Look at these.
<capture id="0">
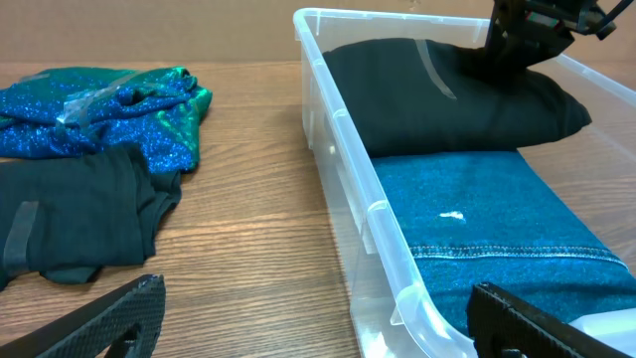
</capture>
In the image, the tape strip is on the left.
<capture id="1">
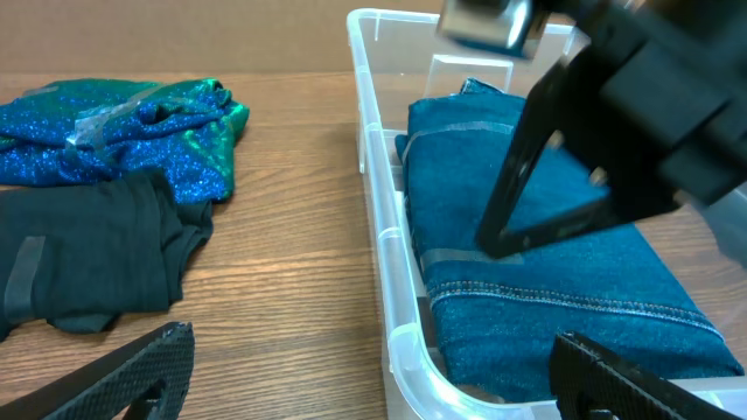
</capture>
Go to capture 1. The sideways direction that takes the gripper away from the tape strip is right.
